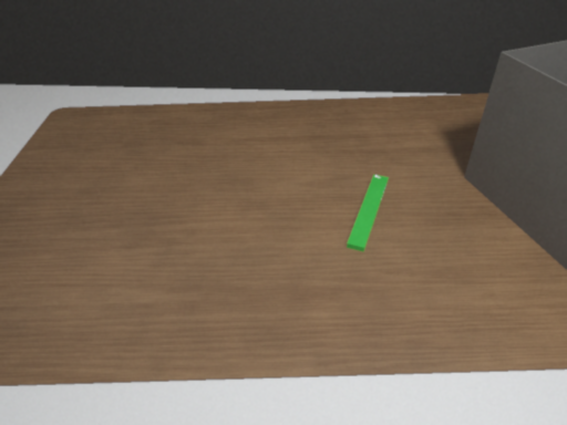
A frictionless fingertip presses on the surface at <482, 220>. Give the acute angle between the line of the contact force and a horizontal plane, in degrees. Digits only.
90
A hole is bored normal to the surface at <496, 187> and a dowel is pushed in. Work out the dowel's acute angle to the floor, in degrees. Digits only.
0
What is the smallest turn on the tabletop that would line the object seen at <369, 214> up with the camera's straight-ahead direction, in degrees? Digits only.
22
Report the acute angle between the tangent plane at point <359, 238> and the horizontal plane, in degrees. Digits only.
1
